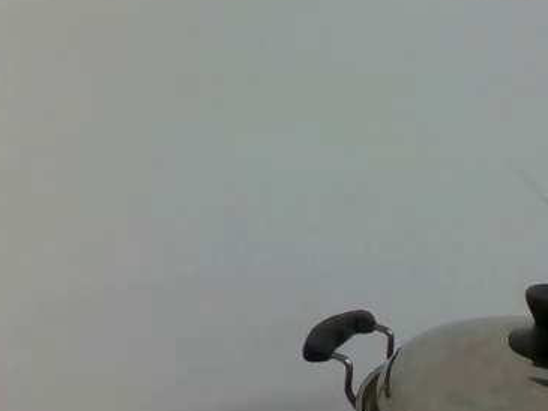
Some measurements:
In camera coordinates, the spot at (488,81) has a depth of 70.2 centimetres.
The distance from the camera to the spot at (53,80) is 61.4 centimetres.
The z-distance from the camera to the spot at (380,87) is 67.9 centimetres.
